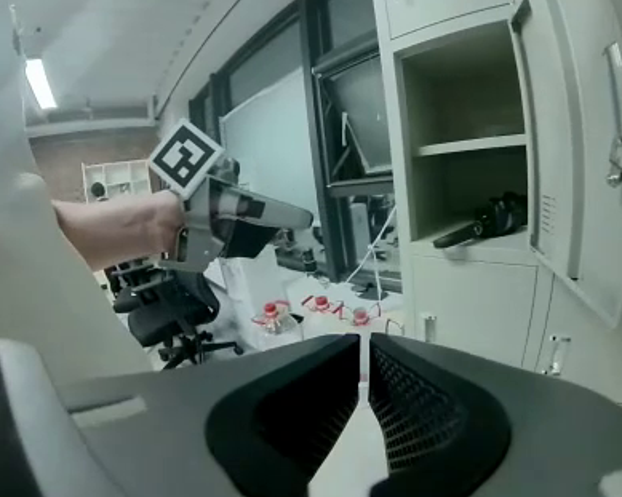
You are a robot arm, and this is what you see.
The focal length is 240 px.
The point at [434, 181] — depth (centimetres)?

54.9 cm.

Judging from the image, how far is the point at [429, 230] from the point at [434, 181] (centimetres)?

13.4 cm.

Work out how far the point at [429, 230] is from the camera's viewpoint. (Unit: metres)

0.543 m.

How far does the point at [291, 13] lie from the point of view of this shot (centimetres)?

146.5 cm.

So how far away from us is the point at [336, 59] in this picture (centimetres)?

123.1 cm.

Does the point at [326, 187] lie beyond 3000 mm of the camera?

No.

